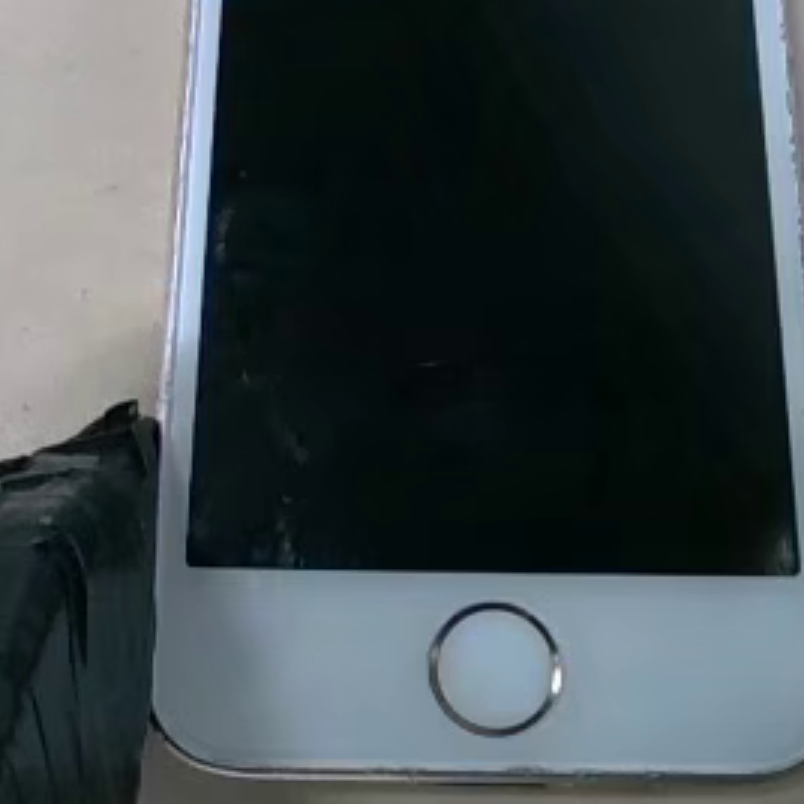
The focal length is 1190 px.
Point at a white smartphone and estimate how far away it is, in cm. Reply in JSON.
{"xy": [490, 466], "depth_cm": 9.7}
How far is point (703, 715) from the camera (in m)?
0.091
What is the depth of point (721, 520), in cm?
9.5
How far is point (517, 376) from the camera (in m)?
0.099
